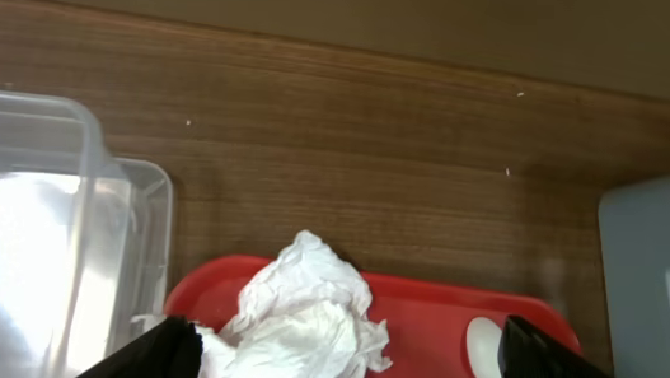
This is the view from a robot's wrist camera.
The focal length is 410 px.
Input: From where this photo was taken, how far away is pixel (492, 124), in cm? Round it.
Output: The range from the camera to pixel (492, 124) is 36cm.
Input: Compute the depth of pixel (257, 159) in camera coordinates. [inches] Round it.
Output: Pixel (257, 159) is at a depth of 13in.
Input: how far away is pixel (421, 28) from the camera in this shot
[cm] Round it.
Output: Pixel (421, 28) appears at a camera distance of 31cm.
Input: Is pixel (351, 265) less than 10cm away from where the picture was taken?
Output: No
